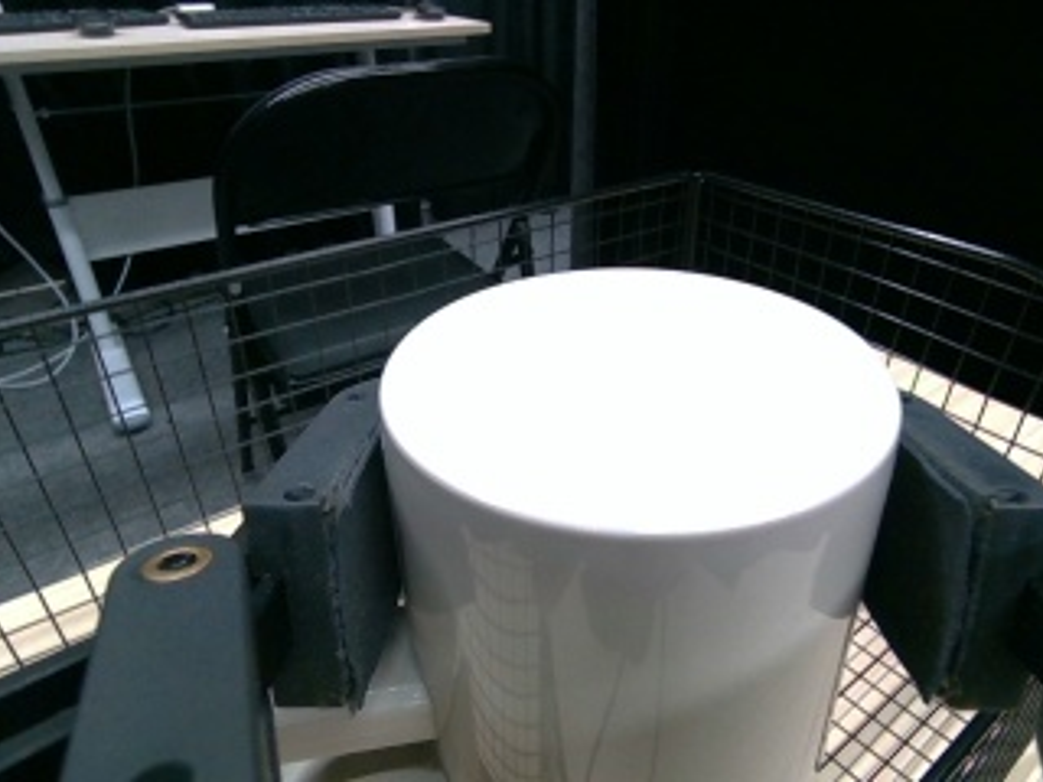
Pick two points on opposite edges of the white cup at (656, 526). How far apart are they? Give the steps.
True size ≈ 4.5 cm
Opposite edges: (399, 526), (875, 526)
Apparent size = 875 - 399 = 476 px
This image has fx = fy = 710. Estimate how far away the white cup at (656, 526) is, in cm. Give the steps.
Depth = focal length × true size / apparent size = 710 × 4.5 / 476 = 6.7 cm
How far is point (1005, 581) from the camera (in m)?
0.069
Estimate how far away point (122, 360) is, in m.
1.663
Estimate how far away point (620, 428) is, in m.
0.065
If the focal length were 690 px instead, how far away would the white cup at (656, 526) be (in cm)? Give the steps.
Depth = focal length × true size / apparent size = 690 × 4.5 / 476 = 6.5 cm
